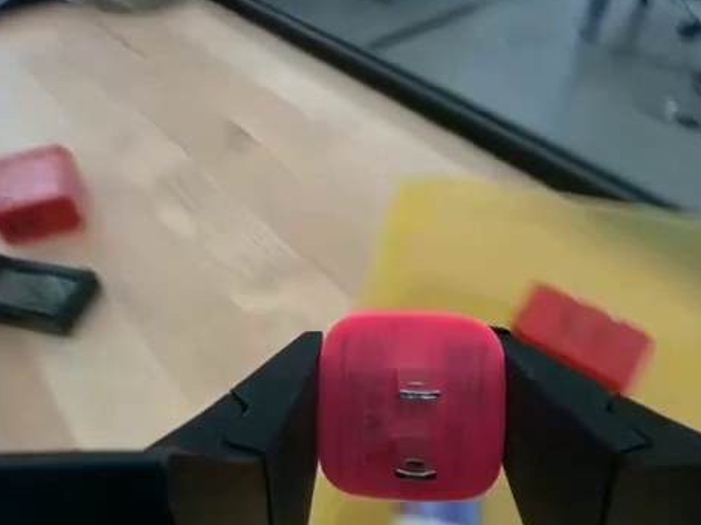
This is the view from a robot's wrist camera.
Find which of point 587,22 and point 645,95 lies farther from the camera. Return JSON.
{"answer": "point 587,22"}
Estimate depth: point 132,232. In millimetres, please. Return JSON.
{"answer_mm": 299}
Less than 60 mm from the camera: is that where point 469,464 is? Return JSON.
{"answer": false}
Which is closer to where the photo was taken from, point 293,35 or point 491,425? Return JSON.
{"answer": "point 491,425"}
